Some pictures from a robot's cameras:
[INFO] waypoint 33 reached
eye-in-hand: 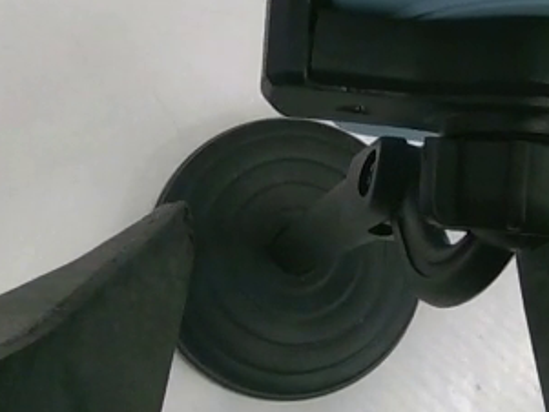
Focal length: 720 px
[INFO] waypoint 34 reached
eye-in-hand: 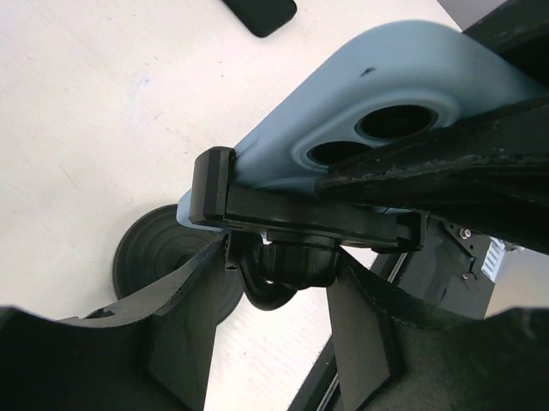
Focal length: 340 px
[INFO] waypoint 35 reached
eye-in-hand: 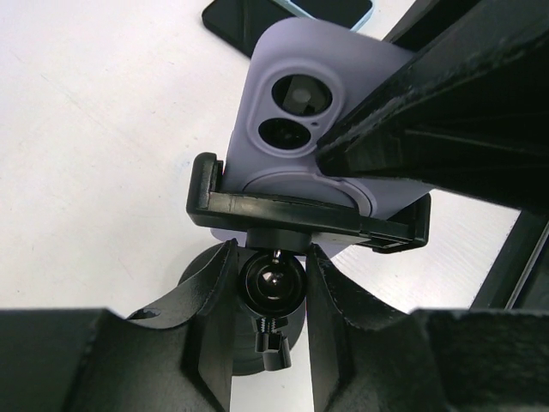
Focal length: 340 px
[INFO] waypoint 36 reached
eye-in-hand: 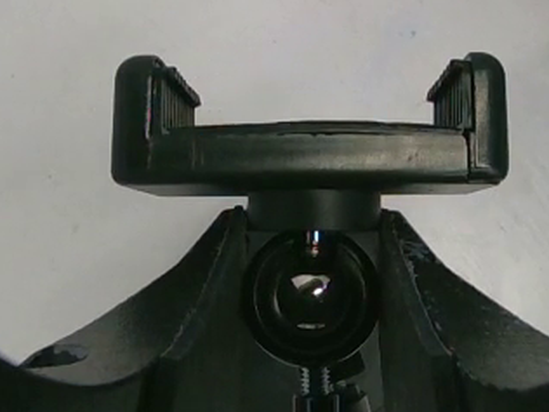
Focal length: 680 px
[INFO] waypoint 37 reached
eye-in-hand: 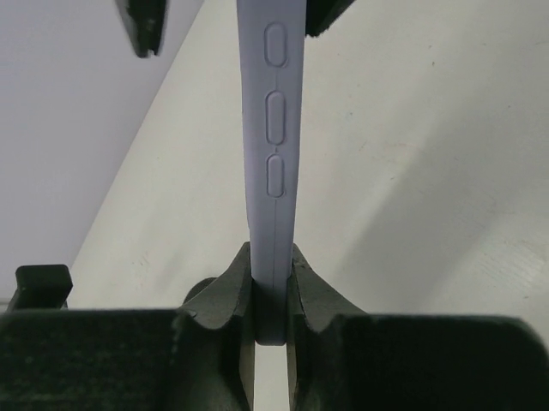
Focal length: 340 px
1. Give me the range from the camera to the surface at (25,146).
54.8 cm
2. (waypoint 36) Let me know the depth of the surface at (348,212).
13.0 cm
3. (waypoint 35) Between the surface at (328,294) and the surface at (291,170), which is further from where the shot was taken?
the surface at (291,170)
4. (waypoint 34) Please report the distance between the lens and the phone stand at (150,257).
27.5 cm
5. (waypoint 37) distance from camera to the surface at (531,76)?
22.2 cm
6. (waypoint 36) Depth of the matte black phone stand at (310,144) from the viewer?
12.2 cm
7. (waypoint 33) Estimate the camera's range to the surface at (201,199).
28.7 cm
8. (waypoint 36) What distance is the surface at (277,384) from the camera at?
28.8 cm
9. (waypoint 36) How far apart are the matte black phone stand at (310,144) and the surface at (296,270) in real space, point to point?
2.5 cm
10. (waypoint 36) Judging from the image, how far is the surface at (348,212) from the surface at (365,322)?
2.1 cm
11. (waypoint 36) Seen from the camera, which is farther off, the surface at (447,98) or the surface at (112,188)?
the surface at (112,188)
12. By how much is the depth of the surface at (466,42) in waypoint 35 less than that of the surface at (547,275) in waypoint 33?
5.7 cm
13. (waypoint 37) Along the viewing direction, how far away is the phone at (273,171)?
8.6 cm
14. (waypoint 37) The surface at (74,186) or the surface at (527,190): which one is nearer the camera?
the surface at (527,190)
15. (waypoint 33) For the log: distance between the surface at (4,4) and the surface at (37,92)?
4.1 cm
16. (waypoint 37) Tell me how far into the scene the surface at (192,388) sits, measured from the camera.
4.6 cm
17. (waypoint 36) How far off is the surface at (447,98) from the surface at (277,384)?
18.6 cm
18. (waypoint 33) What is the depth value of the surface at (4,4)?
30.6 cm
